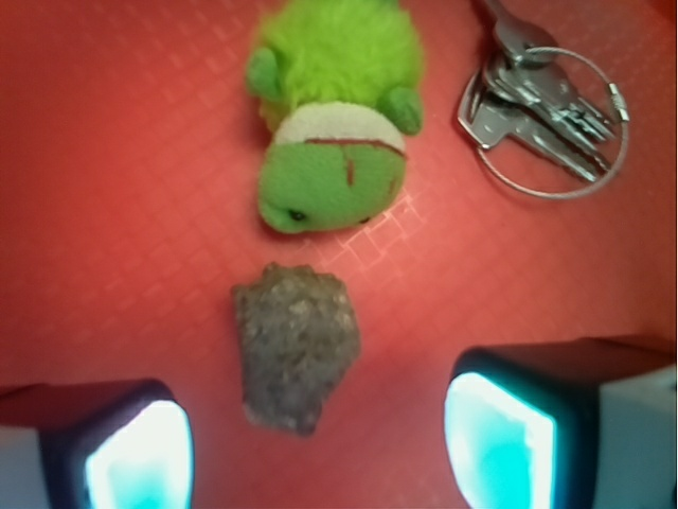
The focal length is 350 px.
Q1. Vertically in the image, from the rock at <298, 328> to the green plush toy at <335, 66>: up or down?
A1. up

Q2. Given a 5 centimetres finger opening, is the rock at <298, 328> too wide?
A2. no

